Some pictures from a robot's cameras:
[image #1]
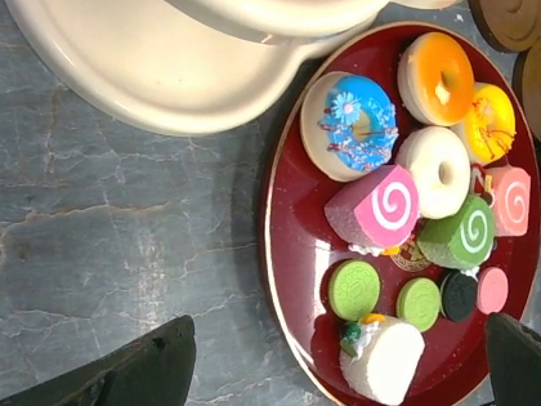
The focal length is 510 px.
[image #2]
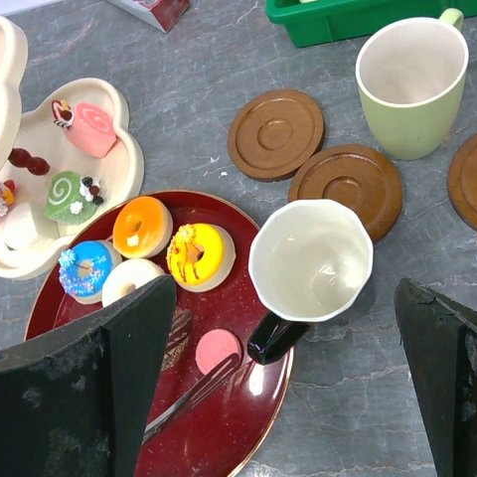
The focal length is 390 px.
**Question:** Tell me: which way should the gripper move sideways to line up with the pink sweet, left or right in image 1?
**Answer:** Right.

